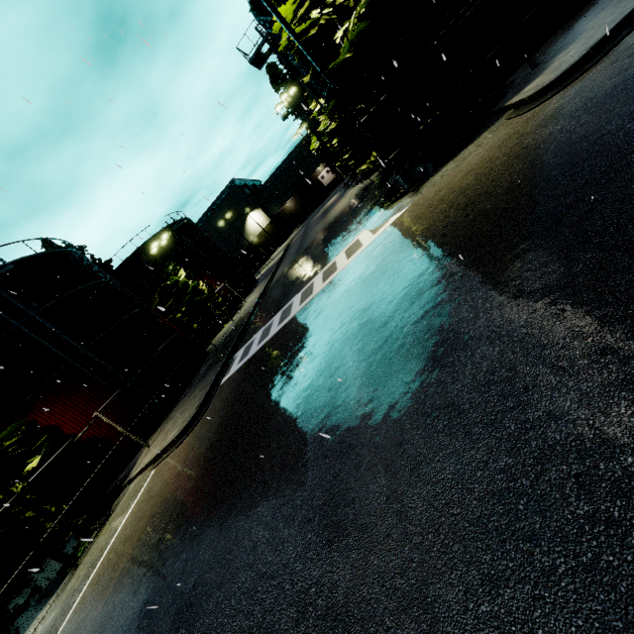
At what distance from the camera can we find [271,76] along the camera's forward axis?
42844mm

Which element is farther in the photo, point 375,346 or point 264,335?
point 264,335

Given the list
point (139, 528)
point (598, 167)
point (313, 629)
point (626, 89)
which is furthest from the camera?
point (139, 528)

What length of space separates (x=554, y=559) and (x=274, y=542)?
341 centimetres

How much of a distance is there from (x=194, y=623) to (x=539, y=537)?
15.6 feet

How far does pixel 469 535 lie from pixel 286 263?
30.6 metres

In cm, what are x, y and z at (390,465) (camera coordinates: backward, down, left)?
(-375, 175, -87)

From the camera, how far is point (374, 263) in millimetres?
9750

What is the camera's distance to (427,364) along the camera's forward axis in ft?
14.9

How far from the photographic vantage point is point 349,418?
16.5ft

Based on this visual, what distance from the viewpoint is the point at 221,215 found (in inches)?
2625

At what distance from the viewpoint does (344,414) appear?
17.1 feet

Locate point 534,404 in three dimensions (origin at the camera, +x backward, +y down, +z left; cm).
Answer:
(-296, 82, -203)

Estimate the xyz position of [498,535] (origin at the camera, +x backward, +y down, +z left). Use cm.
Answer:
(-246, 169, -141)

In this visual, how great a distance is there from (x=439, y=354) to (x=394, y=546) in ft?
7.95

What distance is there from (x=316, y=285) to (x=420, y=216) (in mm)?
5547

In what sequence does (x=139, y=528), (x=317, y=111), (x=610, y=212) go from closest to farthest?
(x=610, y=212) → (x=139, y=528) → (x=317, y=111)

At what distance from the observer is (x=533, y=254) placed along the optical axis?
446 cm

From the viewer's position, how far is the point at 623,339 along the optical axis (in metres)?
2.77

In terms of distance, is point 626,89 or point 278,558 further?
point 626,89

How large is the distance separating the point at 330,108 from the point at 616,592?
13952 millimetres

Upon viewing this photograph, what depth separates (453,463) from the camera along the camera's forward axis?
317cm
